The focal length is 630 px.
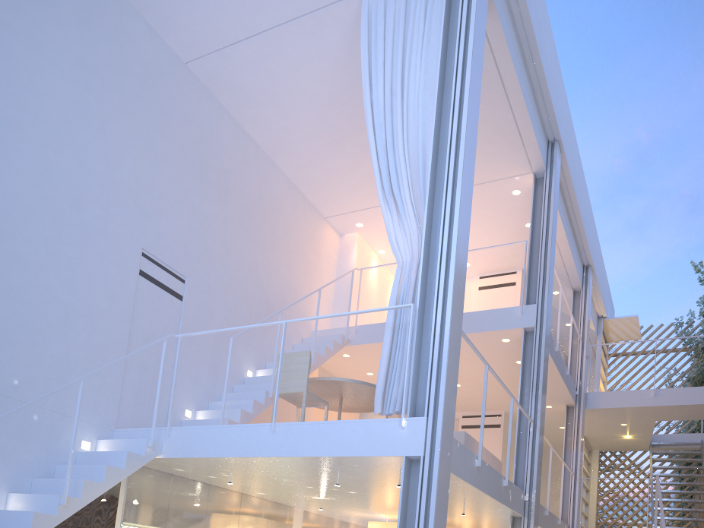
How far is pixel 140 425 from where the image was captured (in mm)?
3529

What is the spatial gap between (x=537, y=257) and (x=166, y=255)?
2.58 metres

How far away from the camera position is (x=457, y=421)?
664 cm

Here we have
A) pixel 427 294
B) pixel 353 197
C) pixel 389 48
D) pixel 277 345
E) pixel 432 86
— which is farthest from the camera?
pixel 353 197

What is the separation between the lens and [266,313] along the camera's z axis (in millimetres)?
4844

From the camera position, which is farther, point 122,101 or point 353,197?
point 353,197

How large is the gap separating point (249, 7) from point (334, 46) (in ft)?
1.65

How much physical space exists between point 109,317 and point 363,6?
82.0 inches

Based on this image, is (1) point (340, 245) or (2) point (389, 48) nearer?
(2) point (389, 48)

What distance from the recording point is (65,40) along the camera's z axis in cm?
372

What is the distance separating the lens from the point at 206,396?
407 centimetres

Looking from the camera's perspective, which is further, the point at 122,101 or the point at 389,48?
the point at 122,101

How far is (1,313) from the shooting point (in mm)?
2975

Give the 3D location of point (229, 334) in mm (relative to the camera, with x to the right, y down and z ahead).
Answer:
(-836, 459, 4414)

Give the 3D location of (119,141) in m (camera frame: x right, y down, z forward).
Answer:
(-1.27, -0.62, 3.90)

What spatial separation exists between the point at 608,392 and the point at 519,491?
8.43ft

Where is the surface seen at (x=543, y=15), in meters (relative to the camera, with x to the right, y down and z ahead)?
(1.18, -1.42, 4.69)

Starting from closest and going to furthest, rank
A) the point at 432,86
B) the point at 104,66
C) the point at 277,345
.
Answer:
the point at 432,86 → the point at 104,66 → the point at 277,345

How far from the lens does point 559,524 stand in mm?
4999

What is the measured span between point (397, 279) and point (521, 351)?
2228 millimetres

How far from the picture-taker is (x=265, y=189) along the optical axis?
5116mm

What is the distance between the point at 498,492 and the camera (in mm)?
3395

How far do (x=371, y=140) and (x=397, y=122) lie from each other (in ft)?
0.48
